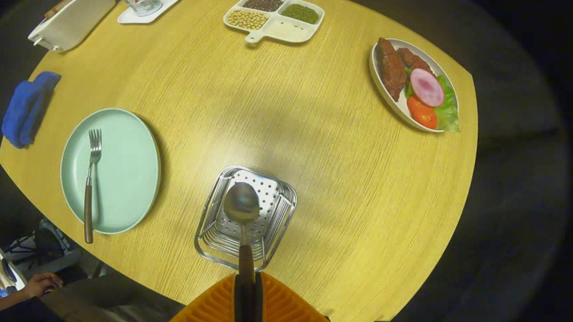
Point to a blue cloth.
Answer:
(27, 108)

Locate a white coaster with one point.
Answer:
(167,4)

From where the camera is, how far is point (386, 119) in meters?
0.316

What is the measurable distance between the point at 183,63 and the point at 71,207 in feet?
1.089

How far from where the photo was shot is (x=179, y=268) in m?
0.257

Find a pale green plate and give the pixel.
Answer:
(128, 171)

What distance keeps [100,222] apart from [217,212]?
0.206 meters

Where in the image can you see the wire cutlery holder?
(278,225)

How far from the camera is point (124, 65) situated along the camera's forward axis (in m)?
0.286

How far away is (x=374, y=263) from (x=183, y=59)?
1.580 ft

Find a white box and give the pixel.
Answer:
[73,19]

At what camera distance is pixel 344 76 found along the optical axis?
0.318 m

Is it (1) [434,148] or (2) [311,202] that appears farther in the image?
(1) [434,148]

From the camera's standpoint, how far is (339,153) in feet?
0.987

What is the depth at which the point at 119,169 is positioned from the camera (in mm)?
258

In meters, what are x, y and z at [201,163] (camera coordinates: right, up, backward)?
(-0.113, -0.002, -0.280)

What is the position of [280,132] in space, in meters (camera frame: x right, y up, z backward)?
(-0.007, 0.045, -0.296)

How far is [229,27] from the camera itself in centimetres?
31.3

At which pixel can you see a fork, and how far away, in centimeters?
[91,185], 23.4 centimeters

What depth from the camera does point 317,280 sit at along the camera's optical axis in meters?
0.277

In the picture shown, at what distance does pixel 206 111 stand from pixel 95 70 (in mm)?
301

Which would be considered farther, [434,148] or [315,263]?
[434,148]
